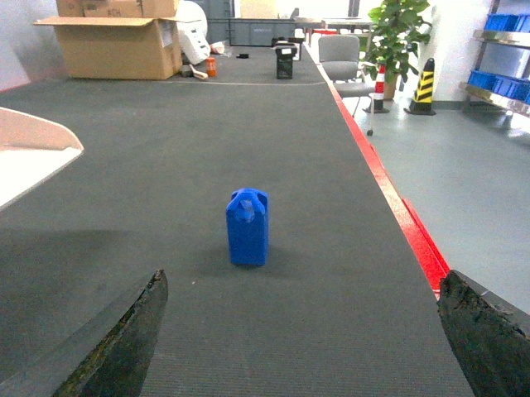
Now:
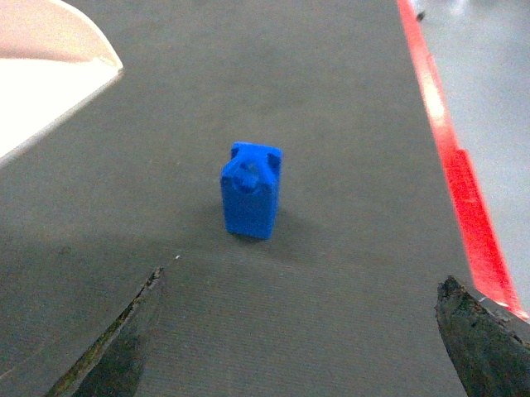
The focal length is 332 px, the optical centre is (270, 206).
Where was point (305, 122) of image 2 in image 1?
[283, 191]
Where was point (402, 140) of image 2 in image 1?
[358, 196]
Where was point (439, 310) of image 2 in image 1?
on the gripper
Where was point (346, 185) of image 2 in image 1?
[319, 227]
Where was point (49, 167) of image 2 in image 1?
[83, 235]
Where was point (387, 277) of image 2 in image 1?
[359, 281]
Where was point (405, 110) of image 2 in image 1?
[357, 178]
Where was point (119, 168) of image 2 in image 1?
[140, 231]
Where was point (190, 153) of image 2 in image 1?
[196, 217]
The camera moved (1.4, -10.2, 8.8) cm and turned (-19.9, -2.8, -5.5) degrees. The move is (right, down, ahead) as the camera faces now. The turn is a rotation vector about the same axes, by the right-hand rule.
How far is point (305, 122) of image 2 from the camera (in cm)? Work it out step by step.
Same point in image 1: (283, 191)
Lens distortion: small
With the camera's turn undone = (283, 191) rotated by (19.9, 2.8, 5.5) degrees = (309, 71)
Parallax in y = 71 - 122 = -51 px
Pixels from centre = 71 - 206 = -135 px
Depth = (focal length · move down - pixels from centre · move ahead) / parallax = (332 · (-10.2) - (-135) · 8.8) / (-51) = (-3386.4 - (-1188)) / (-51) = -2198.4 / (-51) = 43.1 cm
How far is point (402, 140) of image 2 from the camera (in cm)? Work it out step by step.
Same point in image 1: (358, 196)
Lens distortion: small
With the camera's turn undone = (358, 196) rotated by (19.9, 2.8, 5.5) degrees = (389, 84)
Parallax in y = 84 - 140 = -56 px
Pixels from centre = 84 - 206 = -122 px
Depth = (focal length · move down - pixels from centre · move ahead) / parallax = (332 · (-10.2) - (-122) · 8.8) / (-56) = (-3386.4 - (-1073.6)) / (-56) = -2312.8 / (-56) = 41.3 cm
